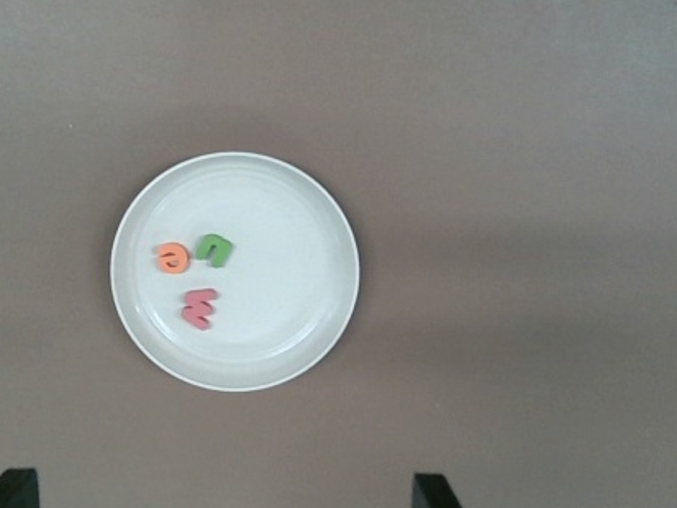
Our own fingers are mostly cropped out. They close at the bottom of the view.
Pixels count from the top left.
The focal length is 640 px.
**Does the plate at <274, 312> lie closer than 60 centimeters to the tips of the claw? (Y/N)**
Y

